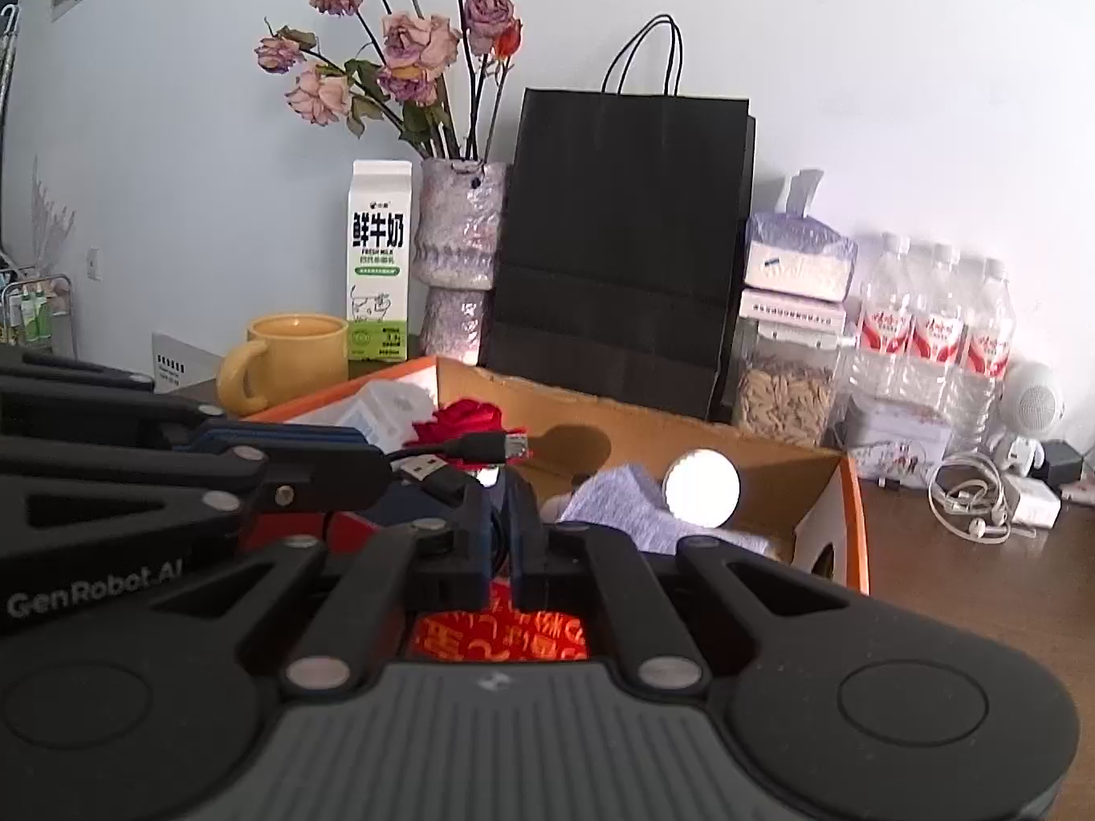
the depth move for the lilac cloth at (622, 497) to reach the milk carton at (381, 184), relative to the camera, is farther
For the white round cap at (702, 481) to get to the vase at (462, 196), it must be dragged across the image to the left.
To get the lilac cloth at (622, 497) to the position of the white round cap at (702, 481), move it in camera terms 43 millimetres right, 6 millimetres up and 2 millimetres forward.
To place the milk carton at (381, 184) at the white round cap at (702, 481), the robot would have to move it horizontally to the right in the image.
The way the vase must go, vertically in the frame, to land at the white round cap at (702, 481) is down.
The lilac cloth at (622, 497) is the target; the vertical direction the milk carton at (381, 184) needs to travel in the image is down.
